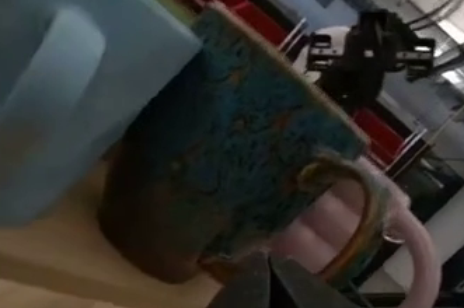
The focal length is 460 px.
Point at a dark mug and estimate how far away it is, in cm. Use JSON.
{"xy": [243, 143], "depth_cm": 17.6}
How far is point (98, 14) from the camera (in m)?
0.12
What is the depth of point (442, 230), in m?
4.79
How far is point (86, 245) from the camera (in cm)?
19.8
